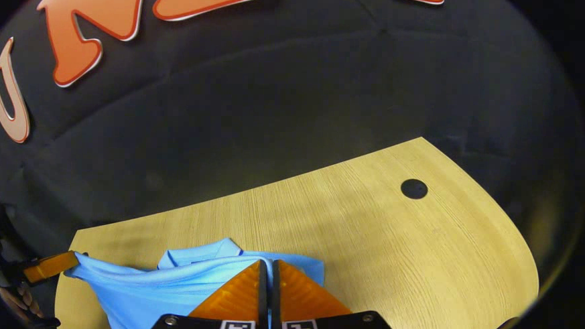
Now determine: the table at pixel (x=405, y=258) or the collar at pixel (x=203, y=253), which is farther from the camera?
the collar
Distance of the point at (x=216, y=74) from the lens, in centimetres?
~24.5 cm
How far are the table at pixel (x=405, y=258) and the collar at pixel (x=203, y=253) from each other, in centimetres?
~32.6 cm
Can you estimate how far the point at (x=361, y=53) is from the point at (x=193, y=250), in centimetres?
~45.7 cm
